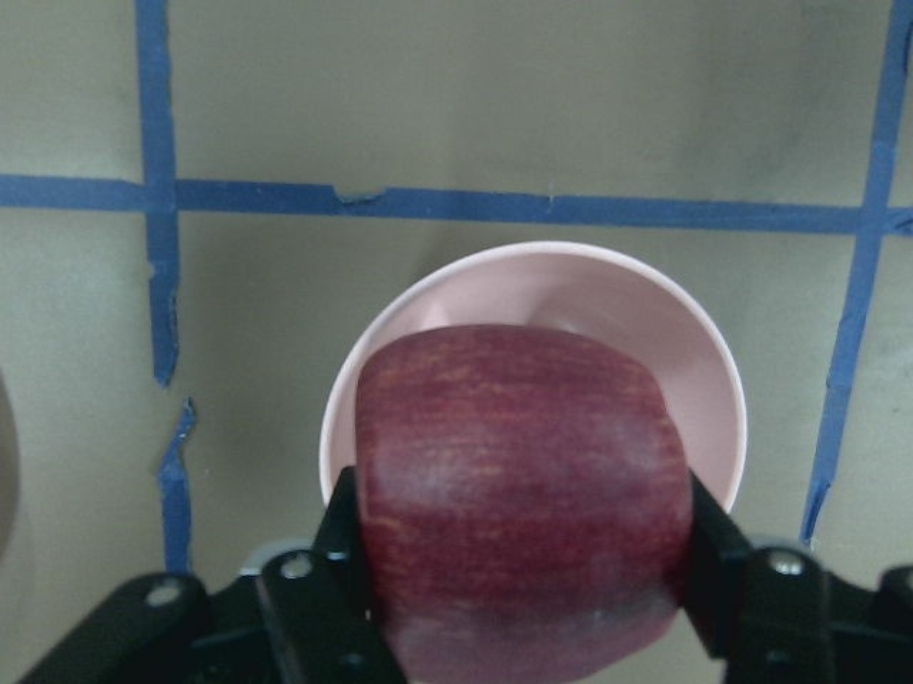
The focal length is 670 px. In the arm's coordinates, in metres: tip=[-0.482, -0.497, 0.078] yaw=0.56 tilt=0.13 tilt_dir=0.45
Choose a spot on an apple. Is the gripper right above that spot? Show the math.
Apple: pixel (524, 480)
Where the gripper would land: (516, 501)
Offset right in the picture ≈ -0.004 m
Offset up in the picture ≈ 0.022 m
Picture right, in the arm's axes = (cos(yaw), sin(yaw)) = (cos(0.56), sin(0.56)) = (0.847, 0.531)
Picture up, in the arm's axes = (-sin(yaw), cos(yaw)) = (-0.531, 0.847)
Move = offset right · picture right + offset up · picture up = -0.004 · (0.847, 0.531) + 0.022 · (-0.531, 0.847) = (-0.015, 0.017) m
Target = tip + move = (-0.482, -0.497) + (-0.015, 0.017) = (-0.497, -0.480) m
Distance to move = √((-0.015)² + 0.017²) = 0.023 m
Lined up (within 0.02 m)? 0.023 ≥ 0.02, so no
